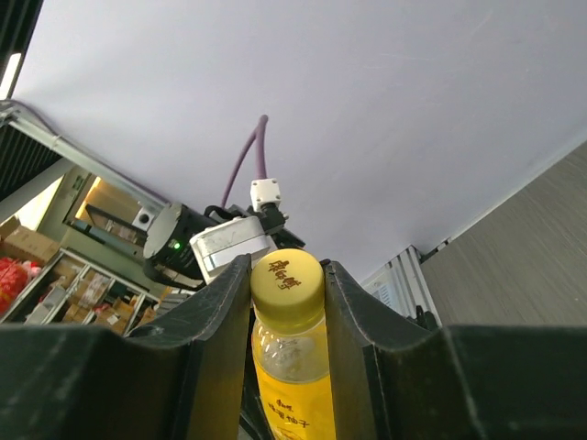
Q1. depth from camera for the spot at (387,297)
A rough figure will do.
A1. 0.88 m.

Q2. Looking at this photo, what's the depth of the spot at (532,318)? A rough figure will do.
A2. Looks like 0.58 m.

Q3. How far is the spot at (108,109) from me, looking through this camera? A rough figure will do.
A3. Depth: 0.76 m.

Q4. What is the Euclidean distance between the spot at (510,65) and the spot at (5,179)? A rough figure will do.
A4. They're about 4.71 m apart.

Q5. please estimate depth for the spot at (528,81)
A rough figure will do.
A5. It's roughly 0.69 m from the lens.

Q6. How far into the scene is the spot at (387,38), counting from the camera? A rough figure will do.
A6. Maybe 0.66 m.

